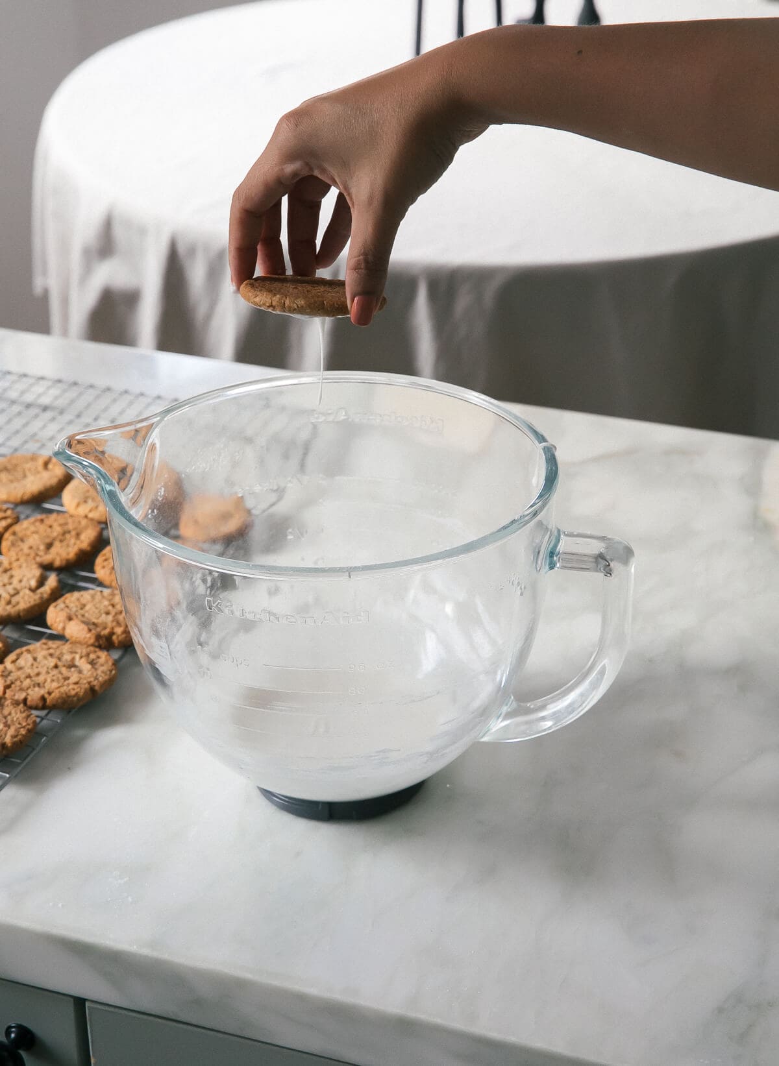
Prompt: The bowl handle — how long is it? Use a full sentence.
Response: Measured end to end, the bowl handle is approximately 10.6 centimetres.

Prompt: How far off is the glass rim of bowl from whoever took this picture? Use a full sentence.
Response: From the look of it, the glass rim of bowl is 78.2 centimetres from the camera.

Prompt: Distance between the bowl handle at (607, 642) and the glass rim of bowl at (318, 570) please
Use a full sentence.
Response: The Euclidean distance from the bowl handle at (607, 642) to the glass rim of bowl at (318, 570) measures 17.5 centimetres.

